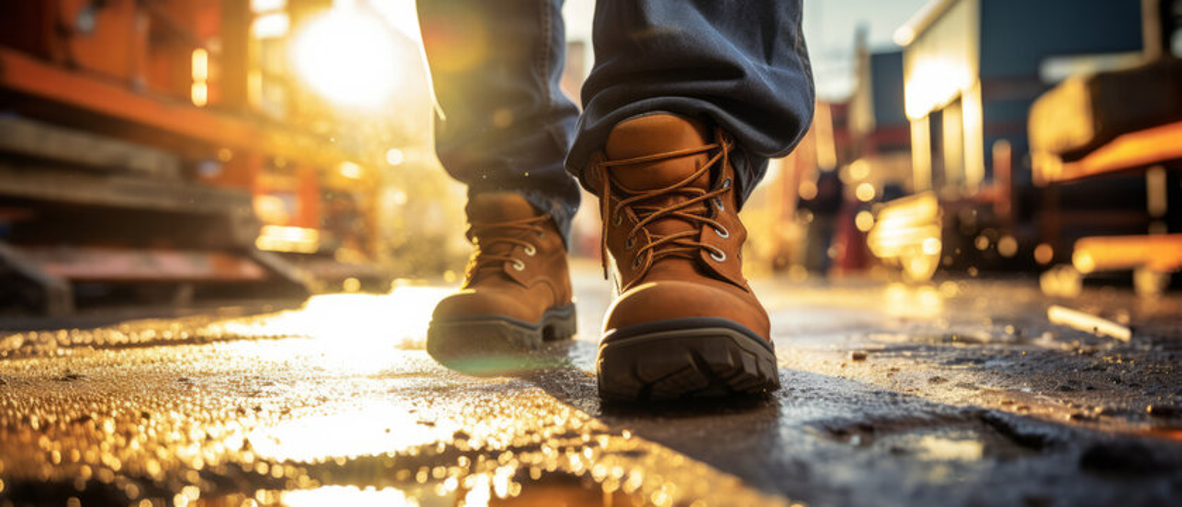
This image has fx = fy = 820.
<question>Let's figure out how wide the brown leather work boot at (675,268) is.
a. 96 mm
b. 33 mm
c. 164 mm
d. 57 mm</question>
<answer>a</answer>
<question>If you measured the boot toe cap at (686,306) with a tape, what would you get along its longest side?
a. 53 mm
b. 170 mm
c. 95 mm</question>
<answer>c</answer>
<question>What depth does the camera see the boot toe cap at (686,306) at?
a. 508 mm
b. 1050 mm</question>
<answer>a</answer>
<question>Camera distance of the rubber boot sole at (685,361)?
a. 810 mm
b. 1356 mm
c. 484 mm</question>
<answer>c</answer>
